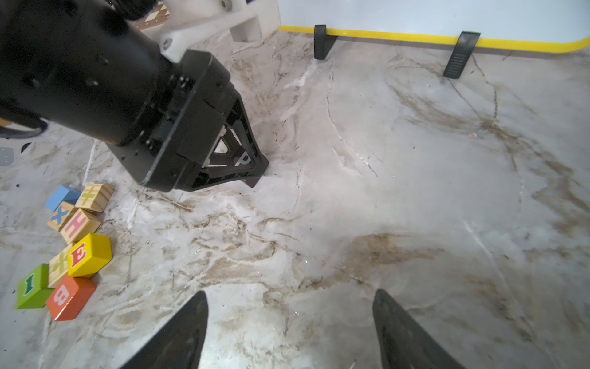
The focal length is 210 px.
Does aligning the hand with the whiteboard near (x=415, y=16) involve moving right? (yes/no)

yes

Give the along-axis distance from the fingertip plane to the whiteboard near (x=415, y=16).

about 16.5 cm

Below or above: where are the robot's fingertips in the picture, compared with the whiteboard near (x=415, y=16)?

below

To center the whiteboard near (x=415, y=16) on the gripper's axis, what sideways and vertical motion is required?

11.0 cm to the right and 13.0 cm up

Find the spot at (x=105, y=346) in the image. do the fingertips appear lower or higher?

higher

